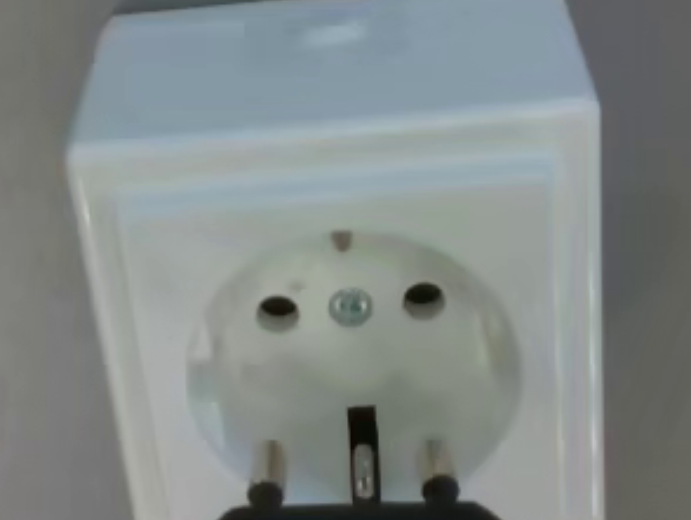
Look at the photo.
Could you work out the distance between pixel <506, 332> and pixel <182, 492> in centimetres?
4.5 cm
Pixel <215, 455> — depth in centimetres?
17.4 cm
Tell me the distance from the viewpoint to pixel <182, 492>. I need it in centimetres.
17.7 cm
